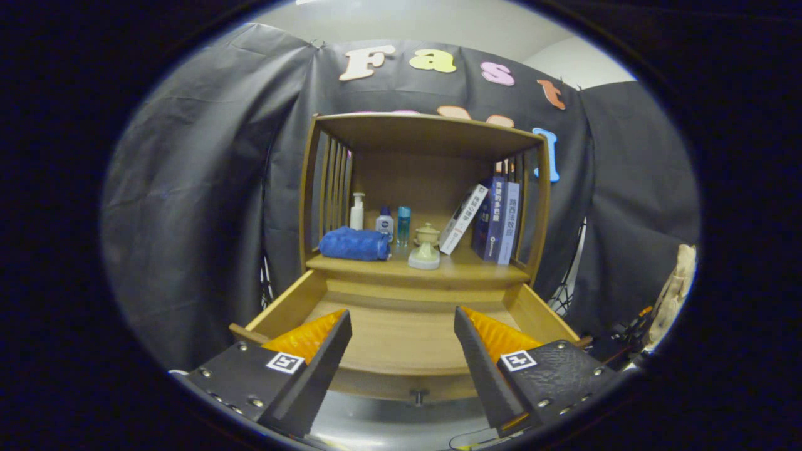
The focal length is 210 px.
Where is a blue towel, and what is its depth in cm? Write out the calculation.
Position in the image: (346, 243)
Edges: (320, 240), (390, 247)
Apparent size = √((390 − 320)² + (247 − 240)²) = 70 px
True size ≈ 16.9 cm
Depth = focal length × true size / apparent size = 210 × 16.9 / 70 = 50.7 cm
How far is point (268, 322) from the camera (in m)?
0.240
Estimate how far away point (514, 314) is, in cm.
42.2
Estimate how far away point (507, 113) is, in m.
0.718
